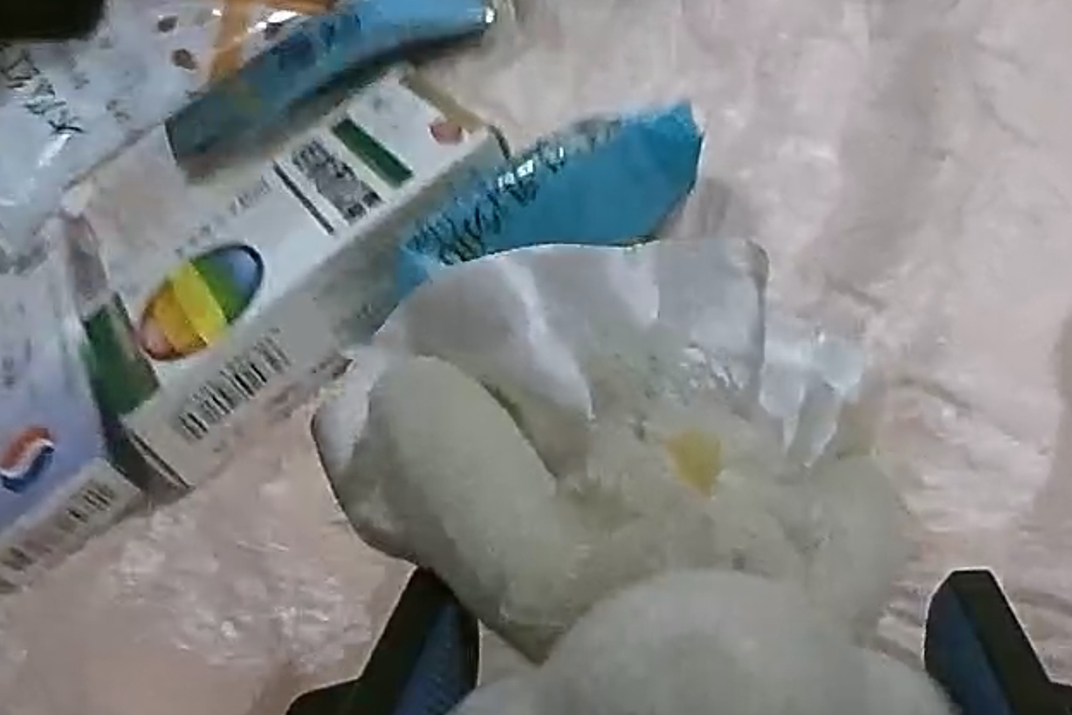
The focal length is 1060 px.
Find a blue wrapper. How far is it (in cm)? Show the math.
Position in the image: (602, 183)
Endpoints: (422, 222), (698, 161)
Apparent span = sqrt((698 - 422)**2 + (222 - 161)**2) = 283 px
Physical span ~ 5.8 cm
Depth = focal length * physical span / apparent span = 1060 * 5.8 / 283 = 21.7 cm
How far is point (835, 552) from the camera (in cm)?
11.5
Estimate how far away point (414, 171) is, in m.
0.221
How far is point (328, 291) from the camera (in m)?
0.213
